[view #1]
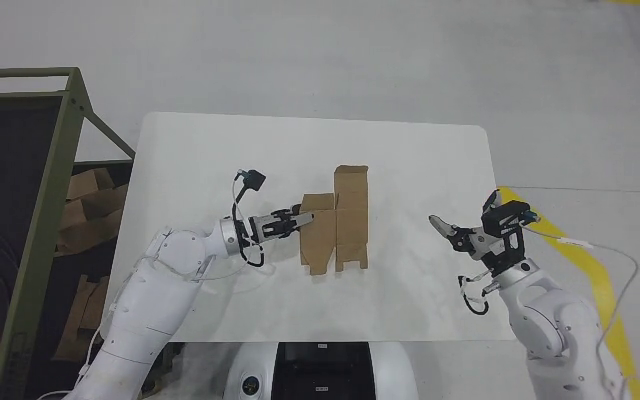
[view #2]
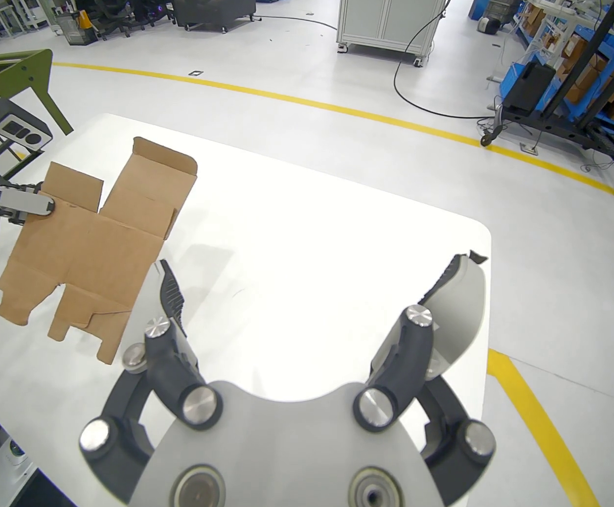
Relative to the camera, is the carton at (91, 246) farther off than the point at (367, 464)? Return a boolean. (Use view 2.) true
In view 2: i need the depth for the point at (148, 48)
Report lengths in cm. 226.3 cm
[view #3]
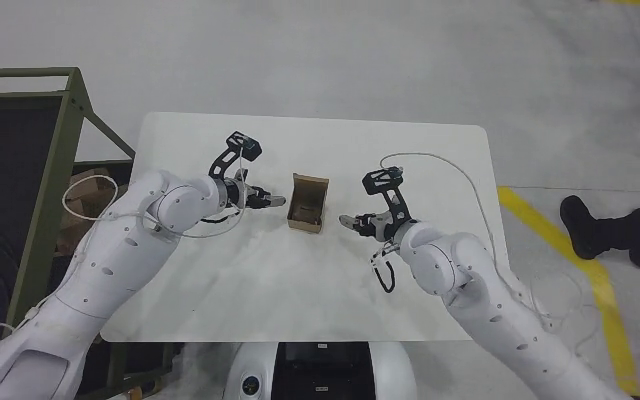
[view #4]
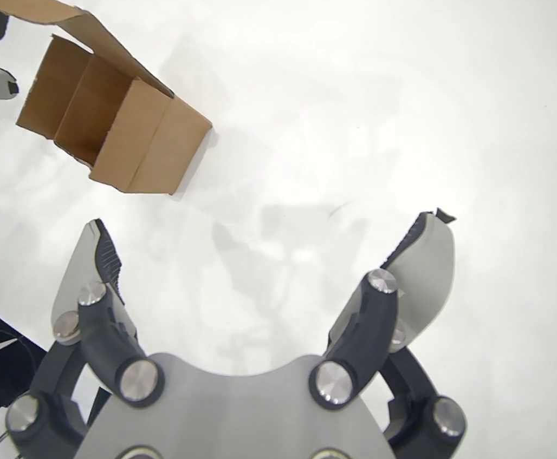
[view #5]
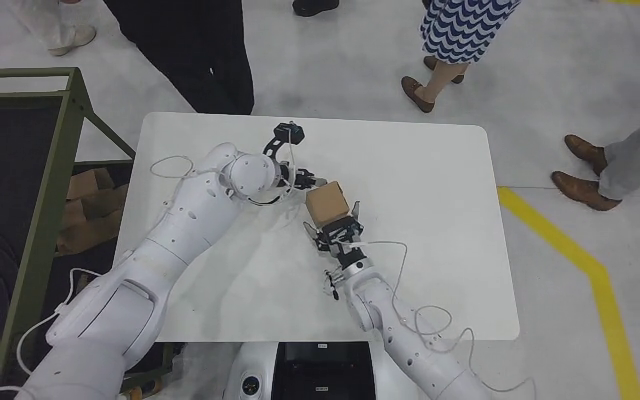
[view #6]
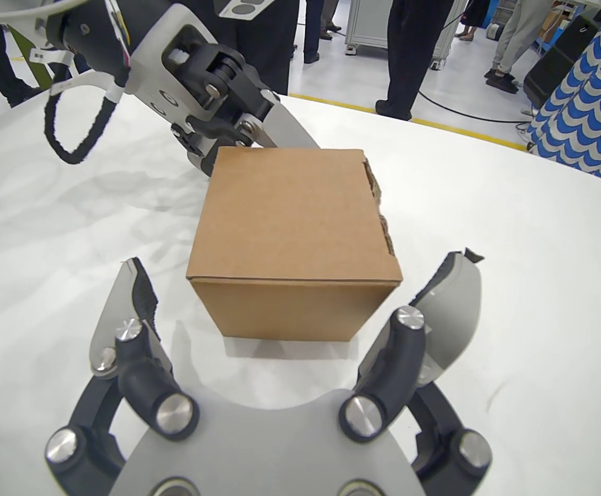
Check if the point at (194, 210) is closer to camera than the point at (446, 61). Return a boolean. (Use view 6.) true
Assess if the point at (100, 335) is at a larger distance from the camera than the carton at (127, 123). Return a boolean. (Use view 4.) false
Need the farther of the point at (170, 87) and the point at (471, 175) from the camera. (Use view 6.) the point at (471, 175)
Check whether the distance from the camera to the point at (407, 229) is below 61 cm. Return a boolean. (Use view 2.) true
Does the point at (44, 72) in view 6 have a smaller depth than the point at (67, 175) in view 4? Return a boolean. false
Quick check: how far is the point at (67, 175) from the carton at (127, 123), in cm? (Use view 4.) 17.9 cm
